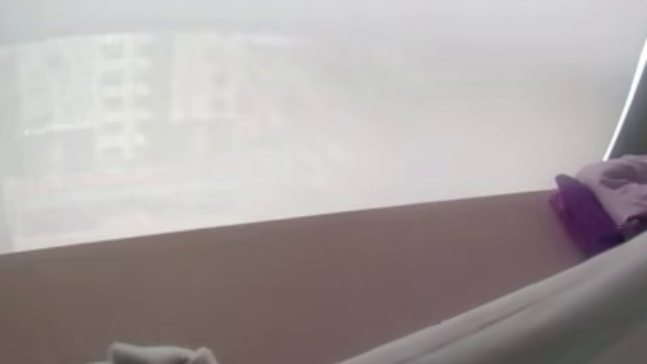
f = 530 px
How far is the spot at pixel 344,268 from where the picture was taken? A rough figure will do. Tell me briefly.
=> About 52 cm from the camera.
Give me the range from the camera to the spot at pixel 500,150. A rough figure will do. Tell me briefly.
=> About 100 cm from the camera.
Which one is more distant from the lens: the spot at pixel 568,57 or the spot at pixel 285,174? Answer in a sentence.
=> The farther one is the spot at pixel 568,57.
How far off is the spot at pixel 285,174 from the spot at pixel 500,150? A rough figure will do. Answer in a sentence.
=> That's roughly 46 cm.
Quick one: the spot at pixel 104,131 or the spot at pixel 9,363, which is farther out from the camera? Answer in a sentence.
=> I'd go with the spot at pixel 104,131.
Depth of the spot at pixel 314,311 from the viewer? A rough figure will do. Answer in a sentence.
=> The spot at pixel 314,311 sits about 46 cm away.
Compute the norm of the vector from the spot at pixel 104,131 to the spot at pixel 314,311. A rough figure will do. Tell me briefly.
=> Roughly 36 cm.
